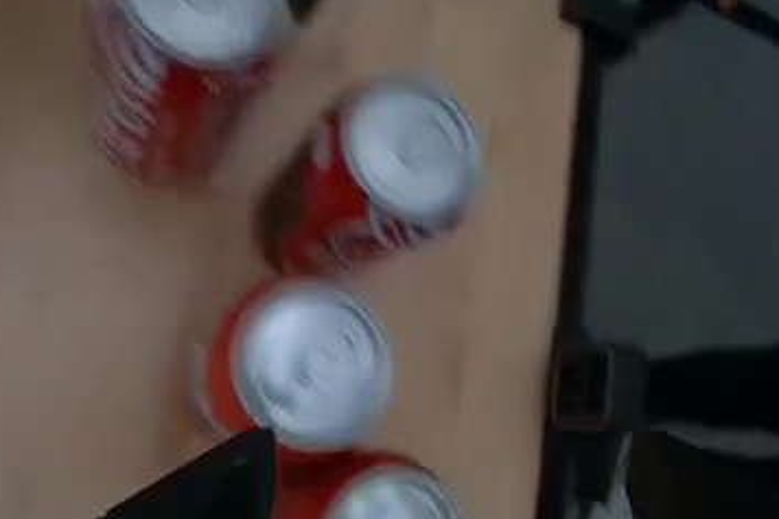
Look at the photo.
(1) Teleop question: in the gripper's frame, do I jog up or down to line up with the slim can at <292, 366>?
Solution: It's down in the gripper's frame.
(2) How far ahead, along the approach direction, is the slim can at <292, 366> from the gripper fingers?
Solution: The slim can at <292, 366> is 116 millimetres ahead.
